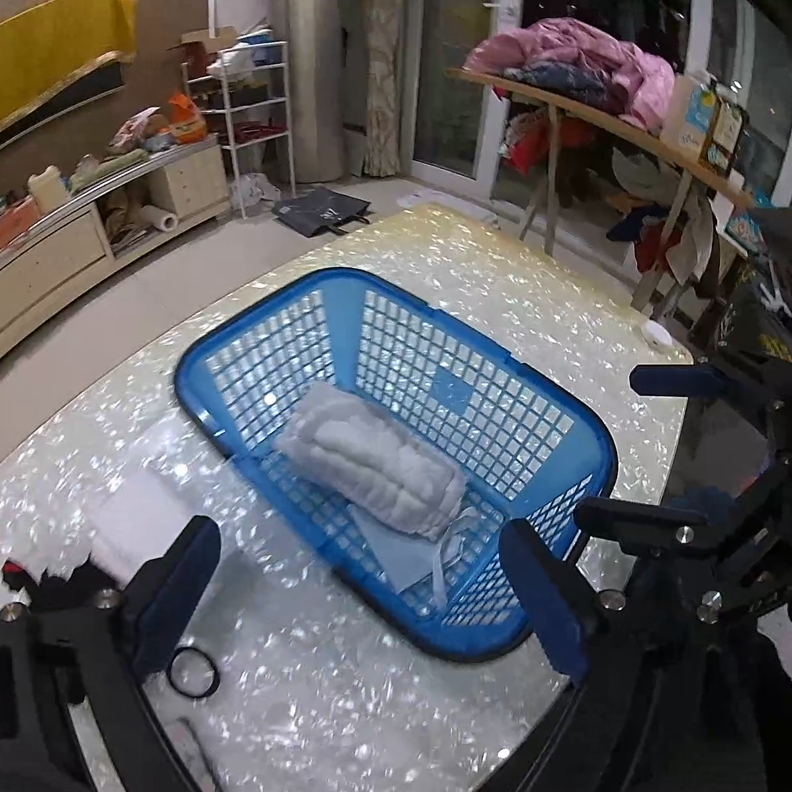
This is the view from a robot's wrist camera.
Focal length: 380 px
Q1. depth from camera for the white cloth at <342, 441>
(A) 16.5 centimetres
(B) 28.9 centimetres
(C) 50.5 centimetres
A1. (B)

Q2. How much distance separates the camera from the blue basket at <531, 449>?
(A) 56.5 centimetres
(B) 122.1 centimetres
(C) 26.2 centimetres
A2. (C)

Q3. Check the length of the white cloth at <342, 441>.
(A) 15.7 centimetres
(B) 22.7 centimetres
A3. (A)

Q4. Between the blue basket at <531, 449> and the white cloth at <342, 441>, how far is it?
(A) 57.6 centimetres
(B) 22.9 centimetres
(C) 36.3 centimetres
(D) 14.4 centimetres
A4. (D)

